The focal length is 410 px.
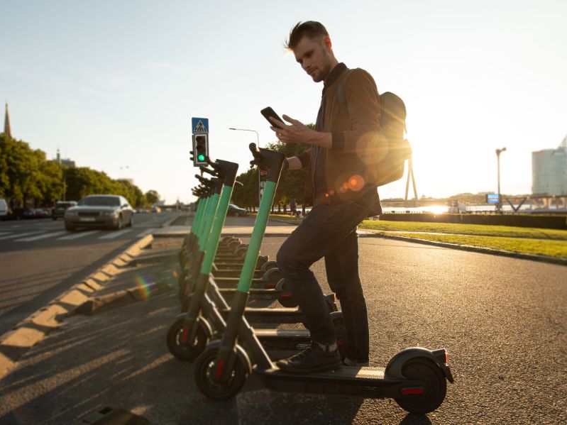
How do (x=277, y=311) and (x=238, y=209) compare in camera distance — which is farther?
(x=238, y=209)

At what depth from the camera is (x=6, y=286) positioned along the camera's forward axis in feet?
19.5

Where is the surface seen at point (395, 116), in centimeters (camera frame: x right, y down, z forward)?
(62, -53, 227)

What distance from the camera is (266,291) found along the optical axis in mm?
4170

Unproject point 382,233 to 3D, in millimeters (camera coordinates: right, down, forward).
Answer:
(3885, 808, 16238)

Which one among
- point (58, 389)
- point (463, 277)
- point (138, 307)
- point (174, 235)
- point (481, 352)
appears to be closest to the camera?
point (58, 389)

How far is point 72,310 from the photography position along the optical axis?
4346 millimetres

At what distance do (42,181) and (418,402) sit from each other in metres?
70.8

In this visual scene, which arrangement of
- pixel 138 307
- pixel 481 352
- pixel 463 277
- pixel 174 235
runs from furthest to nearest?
pixel 174 235
pixel 463 277
pixel 138 307
pixel 481 352

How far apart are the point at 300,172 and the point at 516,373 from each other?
30.8 meters

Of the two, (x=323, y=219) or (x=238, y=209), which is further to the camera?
(x=238, y=209)

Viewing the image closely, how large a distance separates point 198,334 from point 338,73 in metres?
2.01

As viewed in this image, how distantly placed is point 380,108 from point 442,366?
4.73ft

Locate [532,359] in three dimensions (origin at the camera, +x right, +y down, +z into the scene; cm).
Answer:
(186, 109, 306)

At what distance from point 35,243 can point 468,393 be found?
1332 cm

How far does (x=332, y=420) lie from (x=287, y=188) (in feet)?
106

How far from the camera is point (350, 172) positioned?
7.48ft

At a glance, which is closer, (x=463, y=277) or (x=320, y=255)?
(x=320, y=255)

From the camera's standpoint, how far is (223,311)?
300cm

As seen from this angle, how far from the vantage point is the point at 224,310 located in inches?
119

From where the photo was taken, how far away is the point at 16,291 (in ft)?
18.6

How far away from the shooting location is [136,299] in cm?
494

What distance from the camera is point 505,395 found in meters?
2.44
